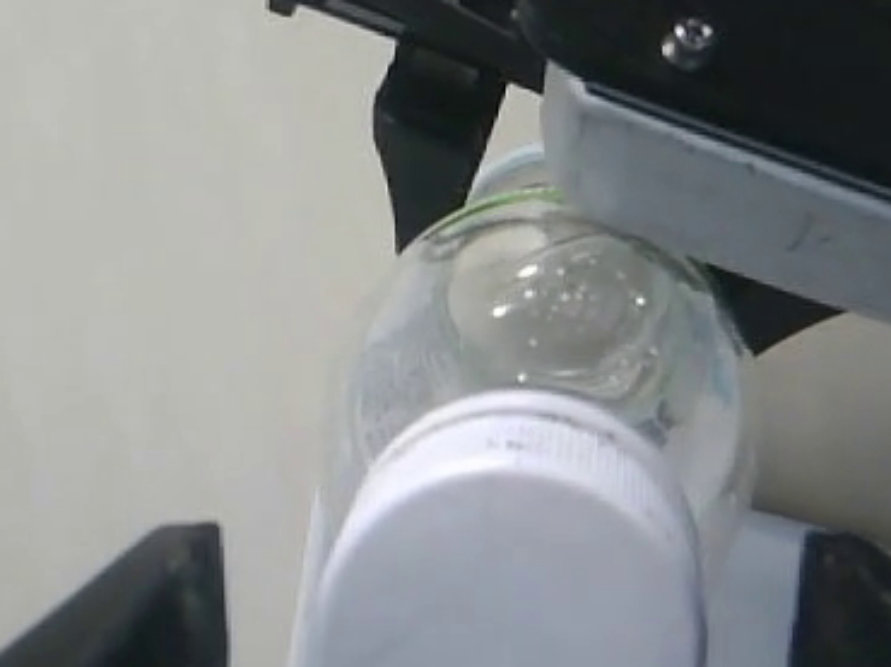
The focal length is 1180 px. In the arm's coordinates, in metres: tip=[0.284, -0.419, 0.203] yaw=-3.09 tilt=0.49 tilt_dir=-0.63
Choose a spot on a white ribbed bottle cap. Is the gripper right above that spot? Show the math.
White ribbed bottle cap: pixel (516, 632)
Going straight down, the gripper lands at: (525, 617)
Gap right in the picture ≈ 0.003 m
Gap up in the picture ≈ 0.002 m
Picture right, in the arm's axes = (cos(yaw), sin(yaw)) = (cos(-3.09), sin(-3.09)) = (-0.999, -0.052)
Picture up, in the arm's axes = (-sin(yaw), cos(yaw)) = (0.052, -0.999)
Move = gap right × picture right + gap up × picture up = 0.003 × (-0.999, -0.052) + 0.002 × (0.052, -0.999) = (-0.003, -0.002) m
Goal = tip + move = (0.284, -0.419) + (-0.003, -0.002) = (0.281, -0.421) m
Length of the move = √((-0.003)² + (-0.002)²) = 0.004 m
Lined up (within 0.02 m)? 0.004 < 0.02, so yes
